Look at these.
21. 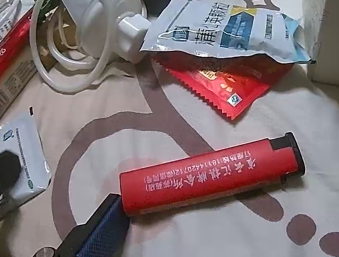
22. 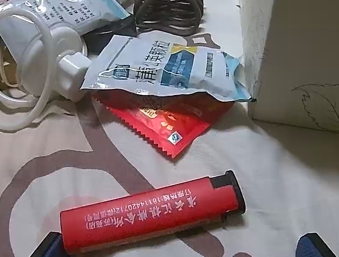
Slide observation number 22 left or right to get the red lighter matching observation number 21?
right
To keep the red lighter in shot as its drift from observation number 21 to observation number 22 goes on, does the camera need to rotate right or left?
left
